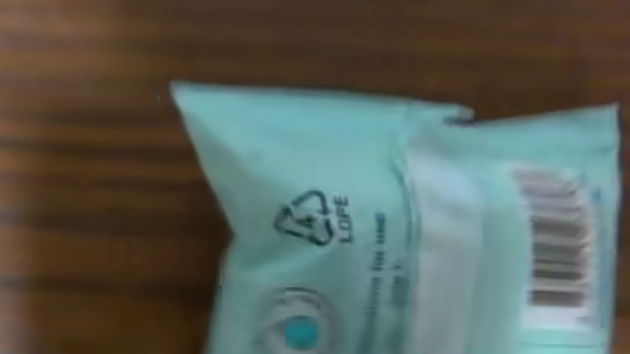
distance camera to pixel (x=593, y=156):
13.7 centimetres.
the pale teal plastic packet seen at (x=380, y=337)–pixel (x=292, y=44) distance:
5.8 centimetres.
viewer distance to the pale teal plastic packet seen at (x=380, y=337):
11.4 centimetres.
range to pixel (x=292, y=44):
12.7 centimetres.
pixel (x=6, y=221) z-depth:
11.0 centimetres.
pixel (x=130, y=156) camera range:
11.7 centimetres.
